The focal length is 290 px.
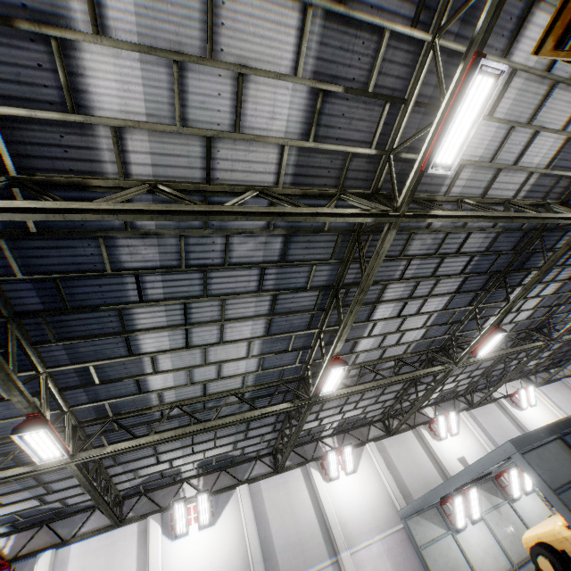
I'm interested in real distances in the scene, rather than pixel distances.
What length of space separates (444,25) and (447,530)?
18.3 m

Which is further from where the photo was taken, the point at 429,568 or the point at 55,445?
the point at 429,568

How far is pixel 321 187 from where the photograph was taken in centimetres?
625

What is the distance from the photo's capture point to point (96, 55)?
151 inches

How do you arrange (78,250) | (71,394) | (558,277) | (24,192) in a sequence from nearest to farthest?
(24,192) < (78,250) < (71,394) < (558,277)

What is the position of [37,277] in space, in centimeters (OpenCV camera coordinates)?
(-471, -16, 543)

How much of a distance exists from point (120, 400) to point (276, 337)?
199 inches

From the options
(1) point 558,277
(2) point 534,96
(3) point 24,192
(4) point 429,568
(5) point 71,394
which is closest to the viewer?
(3) point 24,192

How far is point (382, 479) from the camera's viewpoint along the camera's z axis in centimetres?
1609

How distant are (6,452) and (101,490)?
11.4 feet

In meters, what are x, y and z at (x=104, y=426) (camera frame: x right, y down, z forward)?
(-5.57, 4.36, 8.80)

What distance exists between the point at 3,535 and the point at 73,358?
1174 centimetres

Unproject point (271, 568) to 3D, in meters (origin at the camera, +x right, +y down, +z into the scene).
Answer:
(-0.61, 12.43, 12.53)

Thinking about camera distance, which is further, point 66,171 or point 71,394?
point 71,394

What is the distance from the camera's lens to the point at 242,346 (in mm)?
9008

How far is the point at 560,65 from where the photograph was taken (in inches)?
245

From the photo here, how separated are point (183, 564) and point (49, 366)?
11235 millimetres

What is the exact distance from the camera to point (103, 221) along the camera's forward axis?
206 inches

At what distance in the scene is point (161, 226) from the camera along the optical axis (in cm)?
564

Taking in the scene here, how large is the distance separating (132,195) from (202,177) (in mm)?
1256

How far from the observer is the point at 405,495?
15.7m

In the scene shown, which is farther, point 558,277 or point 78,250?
point 558,277

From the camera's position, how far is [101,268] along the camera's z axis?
581 cm
